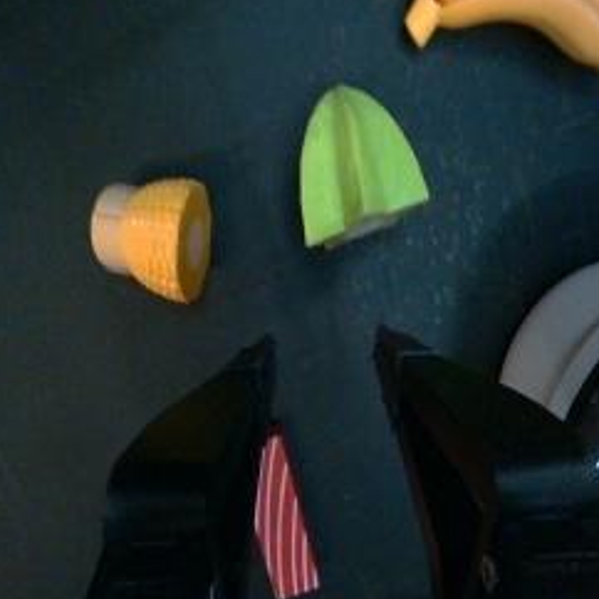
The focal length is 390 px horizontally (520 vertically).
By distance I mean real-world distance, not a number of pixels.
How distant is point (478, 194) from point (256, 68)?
0.372ft

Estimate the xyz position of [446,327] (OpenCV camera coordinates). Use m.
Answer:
(0.075, 0.011, 0.197)

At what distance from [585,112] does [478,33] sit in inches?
2.36

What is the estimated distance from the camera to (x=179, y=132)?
0.576 ft

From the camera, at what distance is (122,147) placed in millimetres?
176

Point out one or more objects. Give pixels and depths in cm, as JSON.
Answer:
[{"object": "green wedge", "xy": [360, 169], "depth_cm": 14.2}]

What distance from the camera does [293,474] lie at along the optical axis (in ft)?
0.683

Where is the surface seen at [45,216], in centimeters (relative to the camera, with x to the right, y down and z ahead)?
(-11.7, -2.9, 18.1)

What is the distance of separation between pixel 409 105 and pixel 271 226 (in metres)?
0.076

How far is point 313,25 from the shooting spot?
170 millimetres

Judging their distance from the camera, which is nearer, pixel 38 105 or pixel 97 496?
pixel 38 105

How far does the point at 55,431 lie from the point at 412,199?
193 mm

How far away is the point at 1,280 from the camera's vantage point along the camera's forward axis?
0.608 ft

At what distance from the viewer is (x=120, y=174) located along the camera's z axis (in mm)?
178

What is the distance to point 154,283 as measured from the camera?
15.5 centimetres

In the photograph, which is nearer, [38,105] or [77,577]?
[38,105]

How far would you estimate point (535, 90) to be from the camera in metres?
0.178
